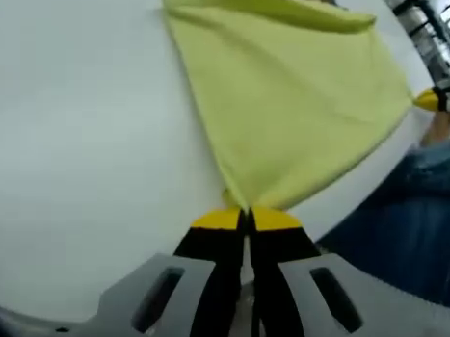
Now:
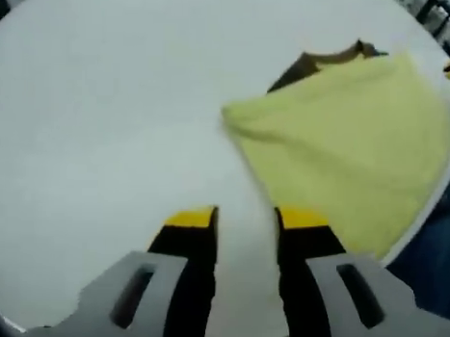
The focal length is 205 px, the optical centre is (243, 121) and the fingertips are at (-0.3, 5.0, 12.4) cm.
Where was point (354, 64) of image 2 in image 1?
[309, 1]
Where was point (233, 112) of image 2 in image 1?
out of view
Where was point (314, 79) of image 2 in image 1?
out of view
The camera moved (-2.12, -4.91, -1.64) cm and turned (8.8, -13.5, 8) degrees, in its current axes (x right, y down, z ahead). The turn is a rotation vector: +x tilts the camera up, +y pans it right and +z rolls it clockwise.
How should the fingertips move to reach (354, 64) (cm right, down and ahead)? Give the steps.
In image 1: (309, 1)
Lens distortion: too large to triangulate
Depth by eye: about 24.9 cm
Right of the camera: about 15.4 cm
Down from the camera: about -8.0 cm
From the fingertips = (right, down, depth) - fingertips = (15.4, -8.0, 24.9) - (-0.3, 5.0, 12.4) = (15.7, -13.0, 12.5) cm
Is that point where the fingertips would close? no
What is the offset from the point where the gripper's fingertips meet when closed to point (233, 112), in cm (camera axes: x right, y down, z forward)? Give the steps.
In image 1: out of view, so can't triangulate
Depth by eye: about 18.9 cm
Right of the camera = (x - centre x) * depth / focal length = (233 - 243) * 18.9 / 205 = -0.9 cm
Down from the camera = (y - centre y) * depth / focal length = (112 - 121) * 18.9 / 205 = -0.8 cm
From the fingertips = (right, down, depth) - fingertips = (-0.9, -0.8, 18.9) - (-0.3, 5.0, 12.4) = (-0.6, -5.8, 6.5) cm
Is that point where the fingertips would close? no
